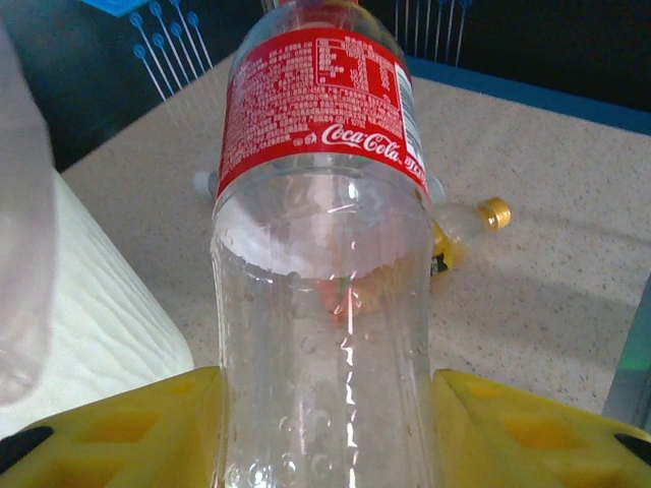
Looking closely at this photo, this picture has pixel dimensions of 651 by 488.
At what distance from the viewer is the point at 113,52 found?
57.2 cm

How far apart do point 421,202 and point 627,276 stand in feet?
1.212

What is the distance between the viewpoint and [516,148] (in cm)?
48.6

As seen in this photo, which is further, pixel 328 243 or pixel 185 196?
pixel 185 196

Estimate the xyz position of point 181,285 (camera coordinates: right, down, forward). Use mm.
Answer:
(-156, 45, 428)

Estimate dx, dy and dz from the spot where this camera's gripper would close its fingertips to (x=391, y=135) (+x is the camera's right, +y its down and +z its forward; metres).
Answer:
(0.015, -0.061, 0.007)

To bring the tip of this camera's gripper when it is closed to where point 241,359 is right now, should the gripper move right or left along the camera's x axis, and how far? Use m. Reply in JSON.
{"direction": "left", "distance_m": 0.020}

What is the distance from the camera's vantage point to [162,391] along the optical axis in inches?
2.99

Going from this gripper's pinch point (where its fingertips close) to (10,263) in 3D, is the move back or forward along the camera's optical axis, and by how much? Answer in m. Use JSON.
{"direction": "forward", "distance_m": 0.047}

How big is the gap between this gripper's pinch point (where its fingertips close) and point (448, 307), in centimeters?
30.1

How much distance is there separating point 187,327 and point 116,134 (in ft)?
1.301

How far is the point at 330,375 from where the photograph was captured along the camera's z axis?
0.277 ft

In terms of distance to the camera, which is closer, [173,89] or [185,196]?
[185,196]

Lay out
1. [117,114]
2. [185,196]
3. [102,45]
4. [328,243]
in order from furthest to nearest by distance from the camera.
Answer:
[117,114]
[102,45]
[185,196]
[328,243]

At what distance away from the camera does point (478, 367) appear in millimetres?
333

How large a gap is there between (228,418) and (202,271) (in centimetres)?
36.9

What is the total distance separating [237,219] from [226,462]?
0.054m

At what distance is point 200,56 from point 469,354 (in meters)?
0.644

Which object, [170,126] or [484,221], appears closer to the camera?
[484,221]

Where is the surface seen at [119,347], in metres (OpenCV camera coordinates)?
(-0.122, 0.061, 0.232)

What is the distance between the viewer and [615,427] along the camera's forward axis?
64 mm

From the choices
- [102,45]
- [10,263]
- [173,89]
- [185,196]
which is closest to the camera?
[10,263]

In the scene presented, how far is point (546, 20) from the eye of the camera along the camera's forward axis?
506 millimetres

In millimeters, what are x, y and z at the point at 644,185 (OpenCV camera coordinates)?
(346, -63, 425)

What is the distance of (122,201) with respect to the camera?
1.717 feet

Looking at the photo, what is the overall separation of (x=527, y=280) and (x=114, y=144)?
0.598 m

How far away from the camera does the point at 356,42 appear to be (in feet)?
0.346
